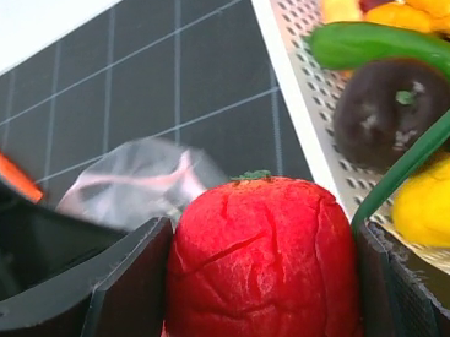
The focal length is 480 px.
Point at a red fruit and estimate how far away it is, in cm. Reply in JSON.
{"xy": [264, 331], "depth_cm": 11.1}
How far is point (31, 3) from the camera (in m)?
0.58
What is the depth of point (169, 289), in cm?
12.4
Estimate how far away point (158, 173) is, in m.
0.41
